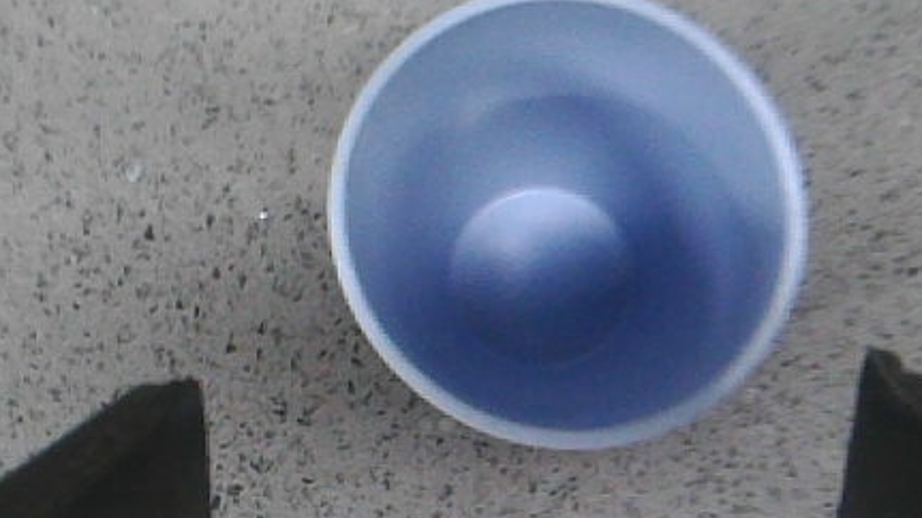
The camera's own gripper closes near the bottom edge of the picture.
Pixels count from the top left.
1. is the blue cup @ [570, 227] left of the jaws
no
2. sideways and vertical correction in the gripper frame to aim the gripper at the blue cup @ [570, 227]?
It's 14 mm to the right and 31 mm down in the gripper's frame.
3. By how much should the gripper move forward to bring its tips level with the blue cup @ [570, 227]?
Close to 162 mm.
